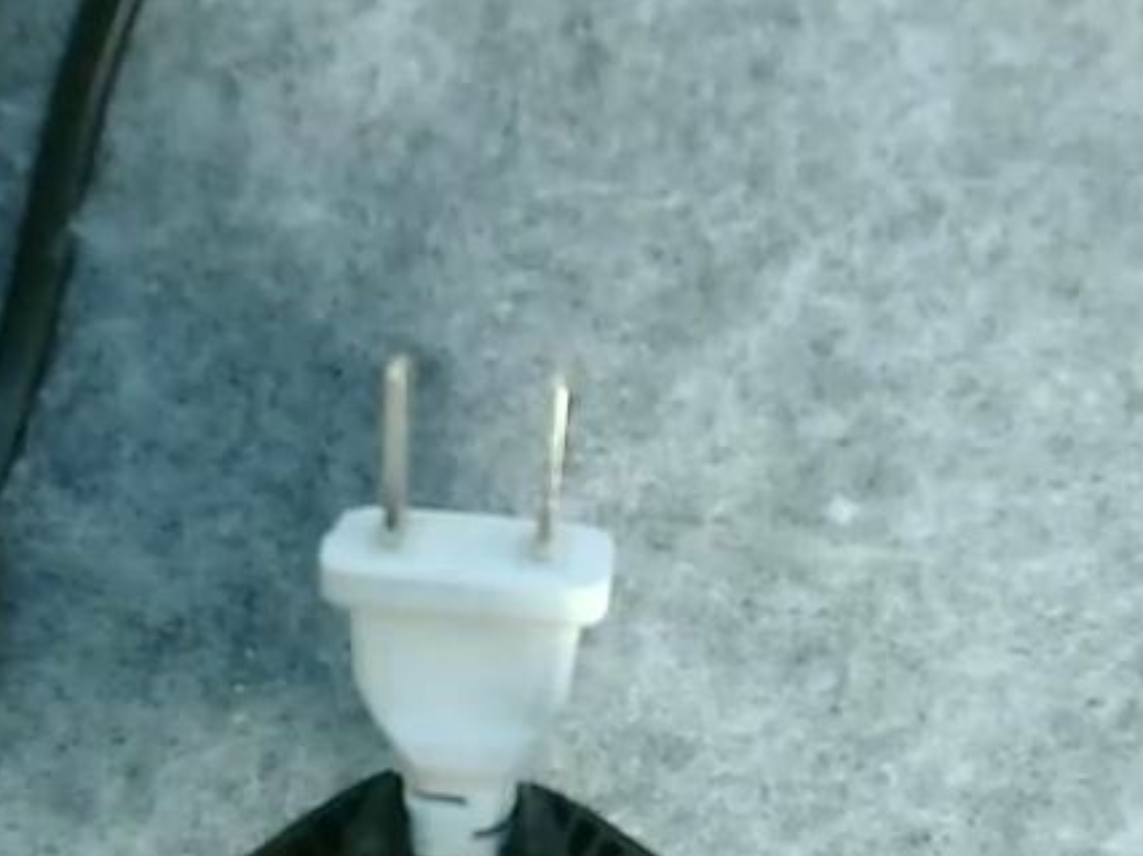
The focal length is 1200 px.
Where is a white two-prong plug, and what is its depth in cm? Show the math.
Position in the image: (472, 608)
Opposite edges: (321, 585), (572, 678)
Size in pixels = √((572 − 321)² + (678 − 585)²) = 268 px
Actual size ≈ 2.5 cm
Distance from the camera = focal length × actual size ÷ size in pixels = 1200 × 2.5 ÷ 268 = 11.2 cm
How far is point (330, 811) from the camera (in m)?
0.12
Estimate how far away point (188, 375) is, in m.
0.14
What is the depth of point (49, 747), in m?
0.14
